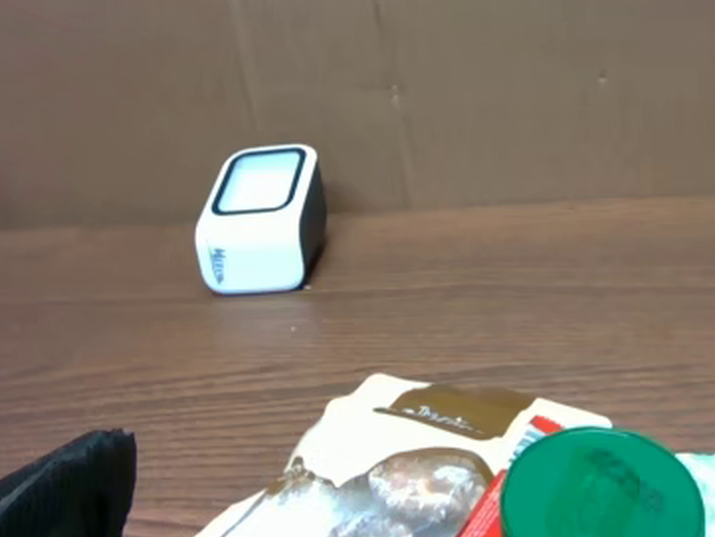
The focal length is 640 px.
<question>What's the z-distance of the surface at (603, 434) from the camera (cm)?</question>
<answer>I'd say 22.5 cm.</answer>
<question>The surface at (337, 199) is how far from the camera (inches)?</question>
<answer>I'd estimate 26.6 in.</answer>
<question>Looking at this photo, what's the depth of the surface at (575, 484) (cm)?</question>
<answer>Around 21.0 cm.</answer>
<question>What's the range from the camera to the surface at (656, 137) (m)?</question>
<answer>Roughly 0.549 m from the viewpoint.</answer>
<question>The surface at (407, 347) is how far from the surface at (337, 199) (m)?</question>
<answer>Straight line: 0.271 m.</answer>
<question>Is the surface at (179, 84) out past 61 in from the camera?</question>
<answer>No</answer>
